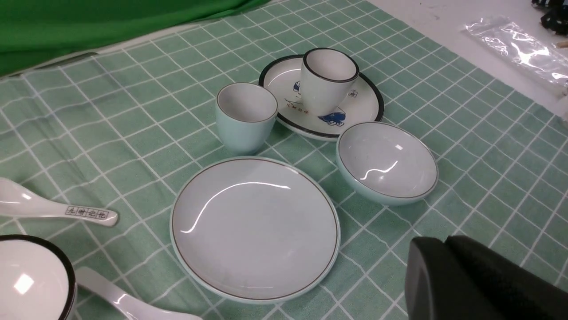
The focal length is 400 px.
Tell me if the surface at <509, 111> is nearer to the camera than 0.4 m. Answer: no
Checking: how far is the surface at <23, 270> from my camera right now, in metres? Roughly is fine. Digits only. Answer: 0.34
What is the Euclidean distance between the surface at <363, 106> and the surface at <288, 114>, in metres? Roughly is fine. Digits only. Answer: 0.12
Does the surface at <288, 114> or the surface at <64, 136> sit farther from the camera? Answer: surface at <288, 114>
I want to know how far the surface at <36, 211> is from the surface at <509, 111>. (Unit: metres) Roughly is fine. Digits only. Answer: 0.71
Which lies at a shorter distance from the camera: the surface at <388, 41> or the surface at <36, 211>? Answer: surface at <36, 211>
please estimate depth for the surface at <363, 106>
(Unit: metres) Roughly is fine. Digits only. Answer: 0.60
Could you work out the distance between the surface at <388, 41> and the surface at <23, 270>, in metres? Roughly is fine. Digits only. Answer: 0.69
